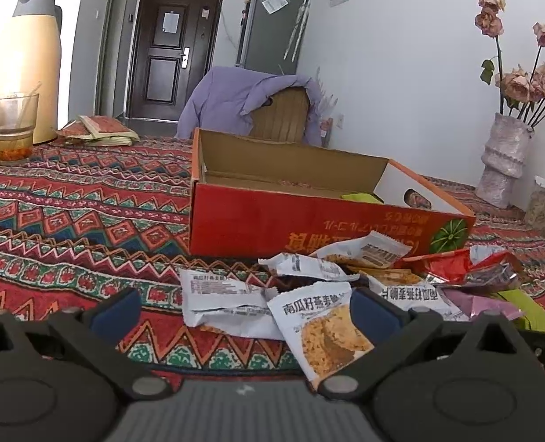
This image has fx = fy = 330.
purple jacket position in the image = (250, 102)
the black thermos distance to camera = Not in the image
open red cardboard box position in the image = (294, 221)
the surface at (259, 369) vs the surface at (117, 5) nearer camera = The surface at (259, 369)
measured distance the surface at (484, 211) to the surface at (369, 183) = 0.344 m
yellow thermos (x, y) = (30, 58)
